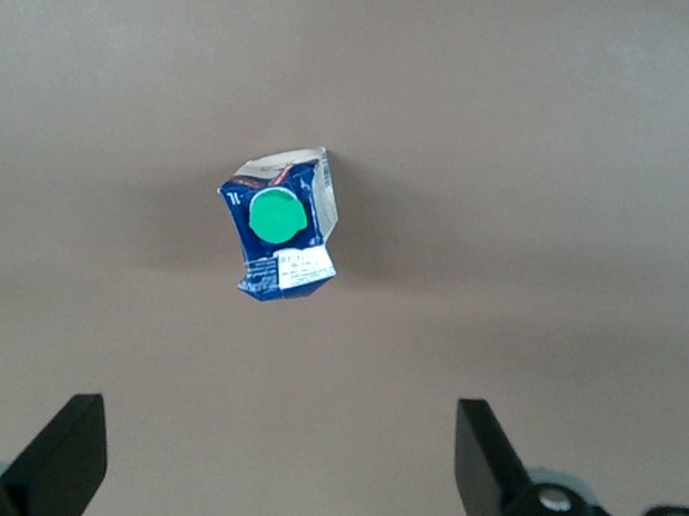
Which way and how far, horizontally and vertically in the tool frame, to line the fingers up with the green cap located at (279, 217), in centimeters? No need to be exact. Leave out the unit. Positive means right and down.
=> [-2, -2]
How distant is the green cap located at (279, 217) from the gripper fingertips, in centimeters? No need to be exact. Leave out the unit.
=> 21
